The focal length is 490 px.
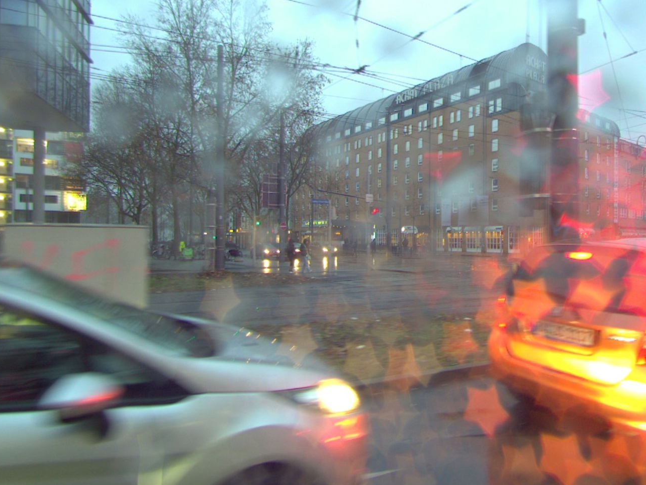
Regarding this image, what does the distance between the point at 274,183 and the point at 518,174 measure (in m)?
33.6

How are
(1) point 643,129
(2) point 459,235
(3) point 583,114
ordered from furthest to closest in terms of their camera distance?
(2) point 459,235
(1) point 643,129
(3) point 583,114

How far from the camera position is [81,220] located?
450 cm

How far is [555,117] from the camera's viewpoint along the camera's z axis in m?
7.04

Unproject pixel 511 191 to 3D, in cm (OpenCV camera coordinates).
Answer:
(281, -74, 725)

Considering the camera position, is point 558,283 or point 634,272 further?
point 558,283

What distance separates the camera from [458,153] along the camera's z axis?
76017 mm

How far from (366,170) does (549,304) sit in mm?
18881

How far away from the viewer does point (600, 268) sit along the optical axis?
3847mm

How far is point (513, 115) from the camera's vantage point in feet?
23.4

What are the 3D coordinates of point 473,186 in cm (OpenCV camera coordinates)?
(2276, -805, 7341)

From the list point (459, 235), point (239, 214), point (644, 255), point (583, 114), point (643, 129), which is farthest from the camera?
point (459, 235)

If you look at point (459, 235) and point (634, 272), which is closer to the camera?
point (634, 272)

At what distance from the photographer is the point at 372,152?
72.4ft

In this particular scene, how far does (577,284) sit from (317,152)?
202 feet

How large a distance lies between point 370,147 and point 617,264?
18.5m

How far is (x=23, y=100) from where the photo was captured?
33.1m

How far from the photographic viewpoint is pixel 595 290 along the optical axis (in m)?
3.83

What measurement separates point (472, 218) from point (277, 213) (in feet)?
141

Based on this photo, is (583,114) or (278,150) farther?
(278,150)

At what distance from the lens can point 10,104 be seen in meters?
34.2

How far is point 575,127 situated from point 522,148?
0.79 metres

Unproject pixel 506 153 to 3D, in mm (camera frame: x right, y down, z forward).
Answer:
(2730, -1273, 7222)
